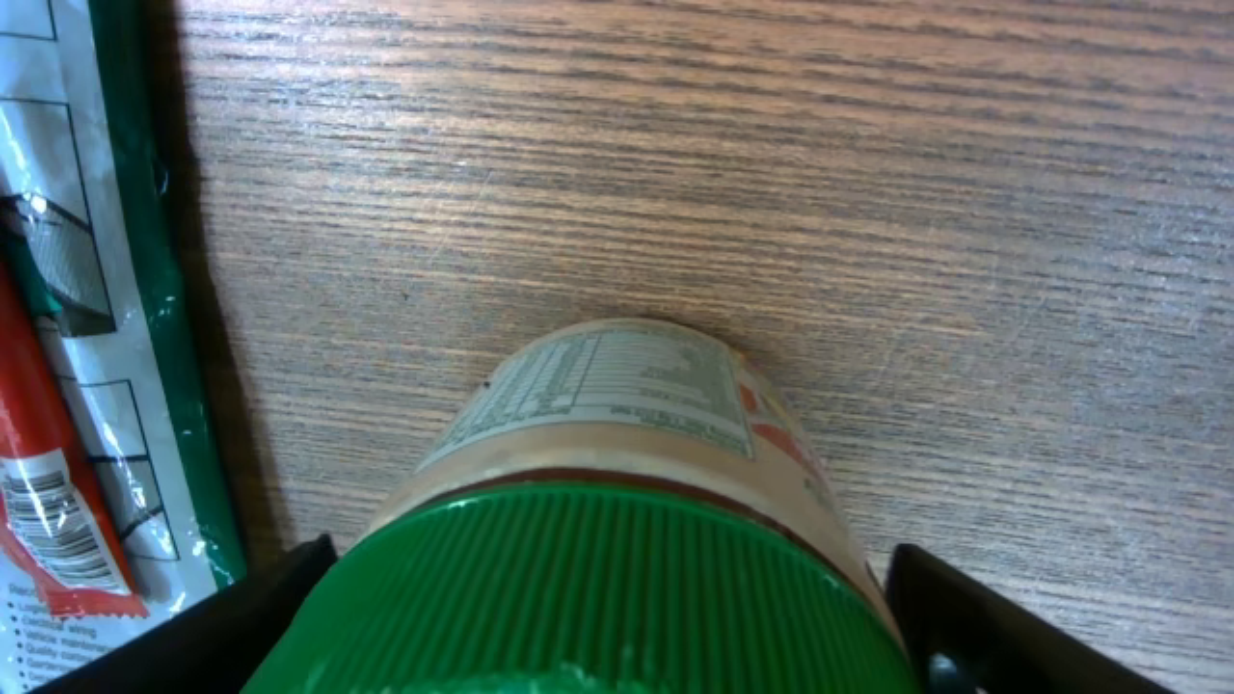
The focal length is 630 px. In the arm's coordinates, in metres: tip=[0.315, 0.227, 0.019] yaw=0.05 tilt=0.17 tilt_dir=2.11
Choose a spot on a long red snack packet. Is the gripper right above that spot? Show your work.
Long red snack packet: pixel (58, 533)
Spot straight below the gripper: (623, 478)
Gap right in the picture ≈ -0.104 m
Gap up in the picture ≈ -0.007 m
Picture right, in the arm's axes = (cos(yaw), sin(yaw)) = (cos(0.05), sin(0.05)) = (0.999, 0.050)
Picture up, in the arm's axes = (-sin(yaw), cos(yaw)) = (-0.050, 0.999)
Move = gap right × picture right + gap up × picture up = -0.104 × (0.999, 0.050) + (-0.007) × (-0.050, 0.999) = (-0.104, -0.012) m
New position = tip + move = (0.315, 0.227) + (-0.104, -0.012) = (0.211, 0.215) m
Length of the move = √((-0.104)² + (-0.012)²) = 0.105 m
Lined up (within 0.02 m)? 0.105 ≥ 0.02, so no
